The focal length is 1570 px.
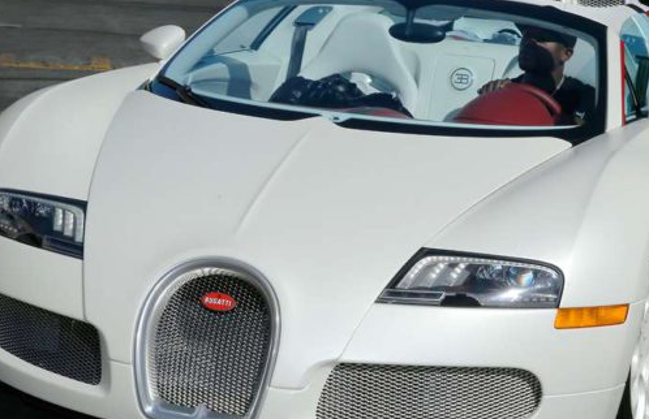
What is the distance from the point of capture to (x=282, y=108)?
5289mm

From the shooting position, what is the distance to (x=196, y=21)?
50.8 ft

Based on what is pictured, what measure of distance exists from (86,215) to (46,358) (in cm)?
43

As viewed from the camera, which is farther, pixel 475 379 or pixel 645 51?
pixel 645 51

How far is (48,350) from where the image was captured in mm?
4414

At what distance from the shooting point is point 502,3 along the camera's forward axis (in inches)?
235

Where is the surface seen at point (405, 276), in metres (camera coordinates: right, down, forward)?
(0.22, 0.18, 4.24)

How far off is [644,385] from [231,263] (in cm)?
139

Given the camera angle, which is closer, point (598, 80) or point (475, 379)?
point (475, 379)

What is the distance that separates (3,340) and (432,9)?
2254mm

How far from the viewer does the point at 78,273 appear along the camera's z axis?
14.3 feet

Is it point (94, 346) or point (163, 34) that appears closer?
point (94, 346)

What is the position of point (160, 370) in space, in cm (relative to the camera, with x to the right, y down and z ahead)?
(-44, 43, 423)

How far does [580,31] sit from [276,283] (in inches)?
81.0

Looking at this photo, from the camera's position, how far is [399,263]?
14.0 ft

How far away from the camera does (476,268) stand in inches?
168

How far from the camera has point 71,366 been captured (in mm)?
4355

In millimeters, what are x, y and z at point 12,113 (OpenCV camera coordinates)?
(-1055, -324, 5316)

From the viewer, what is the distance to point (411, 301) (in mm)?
4171

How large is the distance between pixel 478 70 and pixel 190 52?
3.60 feet

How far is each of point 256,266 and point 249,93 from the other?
5.43 ft
